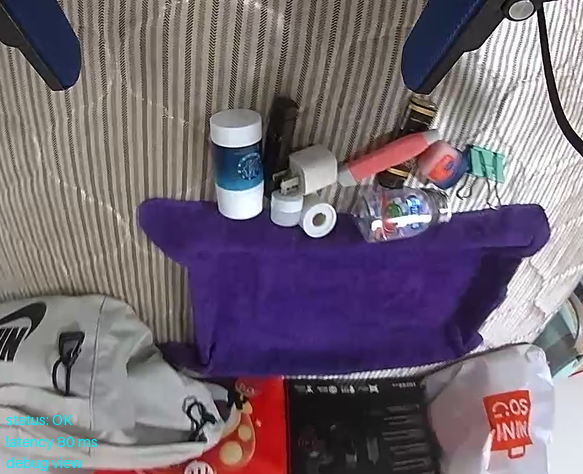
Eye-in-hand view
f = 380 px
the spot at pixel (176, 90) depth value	244 mm
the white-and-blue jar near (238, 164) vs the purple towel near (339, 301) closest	the white-and-blue jar
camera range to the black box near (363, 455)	438 mm
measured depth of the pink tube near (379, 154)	280 mm
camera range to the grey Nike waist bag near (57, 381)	289 mm
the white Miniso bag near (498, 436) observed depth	403 mm
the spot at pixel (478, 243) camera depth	323 mm
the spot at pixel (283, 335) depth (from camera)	430 mm
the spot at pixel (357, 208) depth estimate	328 mm
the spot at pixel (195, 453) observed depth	337 mm
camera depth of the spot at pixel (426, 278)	393 mm
